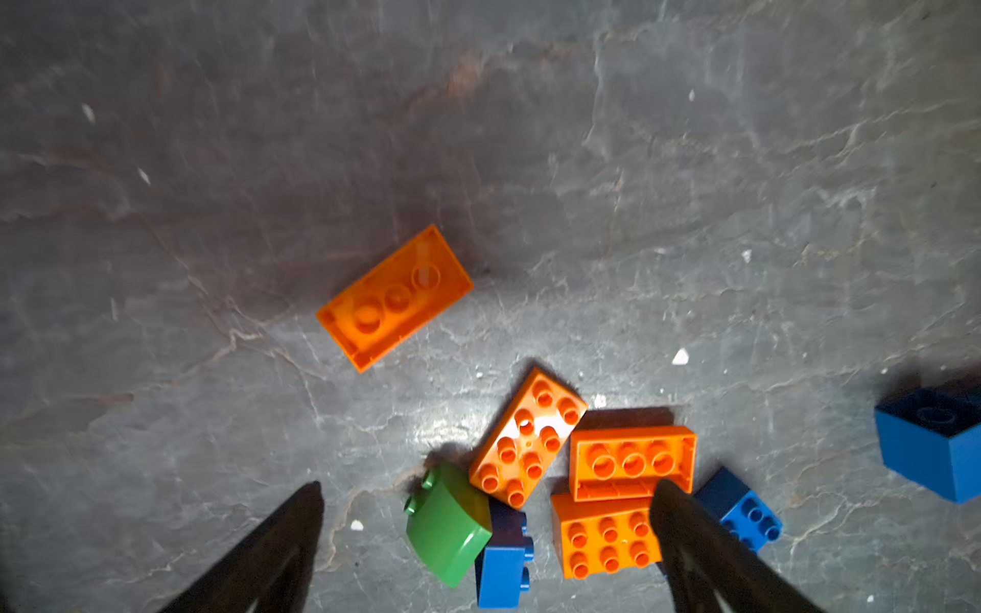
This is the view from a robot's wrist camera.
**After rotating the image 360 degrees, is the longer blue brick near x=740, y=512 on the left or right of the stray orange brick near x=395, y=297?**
right

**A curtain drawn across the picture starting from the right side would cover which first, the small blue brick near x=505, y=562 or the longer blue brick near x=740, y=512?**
the longer blue brick

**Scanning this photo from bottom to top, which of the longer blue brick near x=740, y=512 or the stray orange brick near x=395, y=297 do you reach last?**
the stray orange brick

